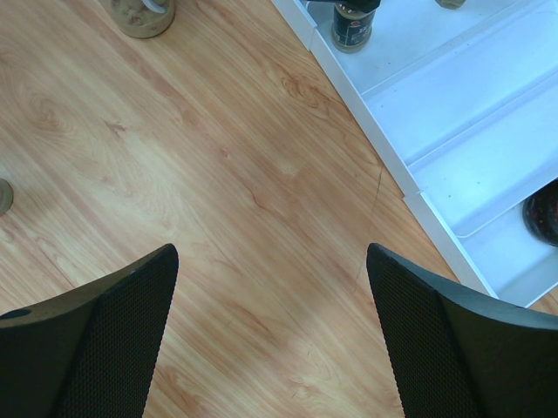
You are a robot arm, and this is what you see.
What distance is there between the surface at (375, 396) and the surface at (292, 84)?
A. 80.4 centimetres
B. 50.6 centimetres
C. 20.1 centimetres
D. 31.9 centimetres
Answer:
D. 31.9 centimetres
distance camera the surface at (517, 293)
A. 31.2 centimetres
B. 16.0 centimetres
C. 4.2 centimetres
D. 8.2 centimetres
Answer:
A. 31.2 centimetres
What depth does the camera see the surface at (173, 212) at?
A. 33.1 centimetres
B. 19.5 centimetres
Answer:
A. 33.1 centimetres
